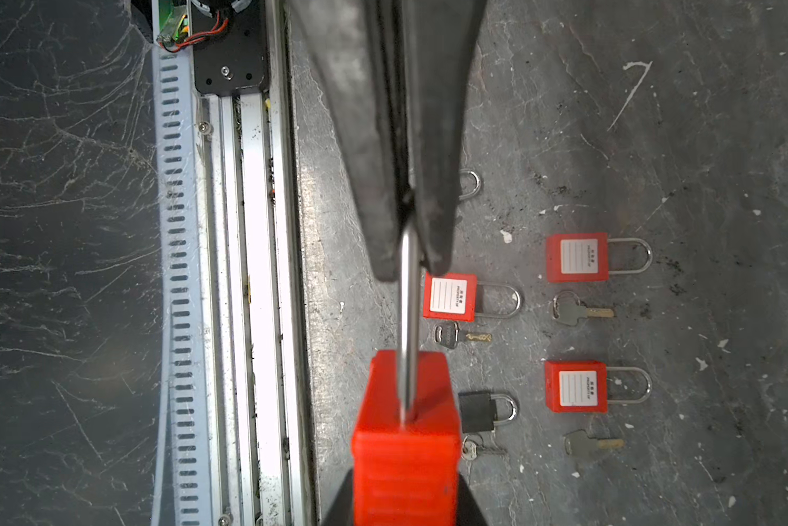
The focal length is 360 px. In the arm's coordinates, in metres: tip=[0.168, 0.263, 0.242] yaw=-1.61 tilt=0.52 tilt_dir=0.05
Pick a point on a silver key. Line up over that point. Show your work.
Silver key: pixel (569, 311)
Going straight down, the gripper lands at: (401, 488)
Error right in the picture: about 0.139 m
Error up in the picture: about 0.038 m
Picture right, in the arm's axes = (cos(yaw), sin(yaw)) = (cos(-1.61), sin(-1.61)) = (-0.039, -0.999)
Picture up, in the arm's axes = (-sin(yaw), cos(yaw)) = (0.999, -0.039)
Move = error right * picture right + error up * picture up = 0.139 * (-0.039, -0.999) + 0.038 * (0.999, -0.039) = (0.033, -0.140) m
Goal = tip + move = (0.168, 0.263) + (0.033, -0.140) = (0.201, 0.123) m
Distance to move = sqrt(0.033^2 + (-0.140)^2) = 0.144 m
Already lined up (within 0.02 m)? 0.144 >= 0.02, so no
